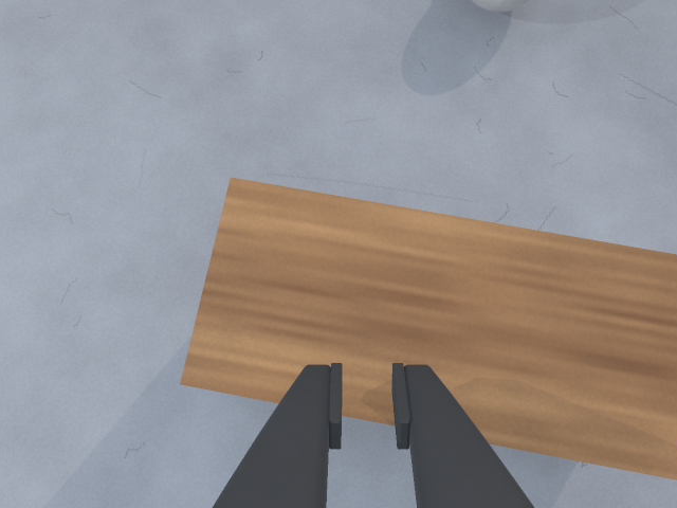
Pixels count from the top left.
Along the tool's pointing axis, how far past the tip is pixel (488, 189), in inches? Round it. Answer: Around 4 inches to go.
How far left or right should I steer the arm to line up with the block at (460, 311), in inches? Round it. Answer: Best guess: 1 inch right.
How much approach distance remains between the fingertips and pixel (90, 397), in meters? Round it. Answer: 0.06 meters ahead.
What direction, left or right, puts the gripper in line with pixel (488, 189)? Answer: Right for pixel (488, 189).
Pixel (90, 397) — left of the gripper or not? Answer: Yes
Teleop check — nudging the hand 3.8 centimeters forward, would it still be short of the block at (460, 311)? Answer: No
